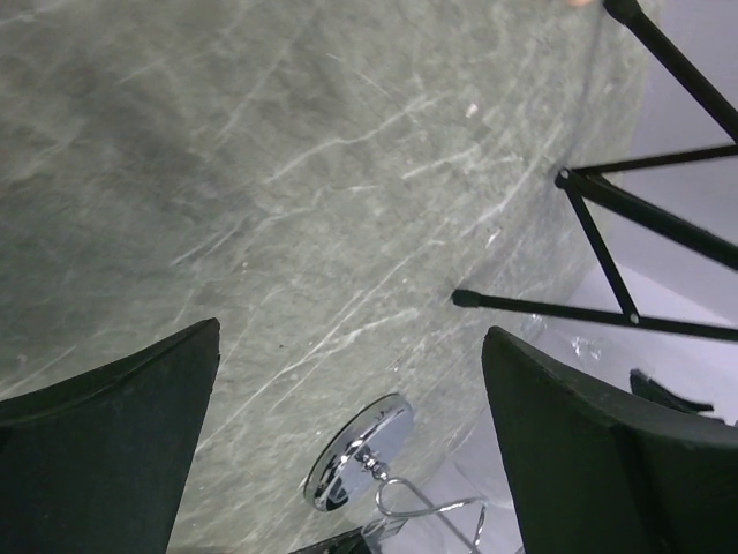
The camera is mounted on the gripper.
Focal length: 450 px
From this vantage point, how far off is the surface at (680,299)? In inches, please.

36.8

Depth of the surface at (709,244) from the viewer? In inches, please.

15.1

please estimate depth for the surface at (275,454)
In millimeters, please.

363

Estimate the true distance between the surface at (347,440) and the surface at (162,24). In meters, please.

0.383

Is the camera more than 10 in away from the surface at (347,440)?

Yes.

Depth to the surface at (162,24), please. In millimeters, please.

142

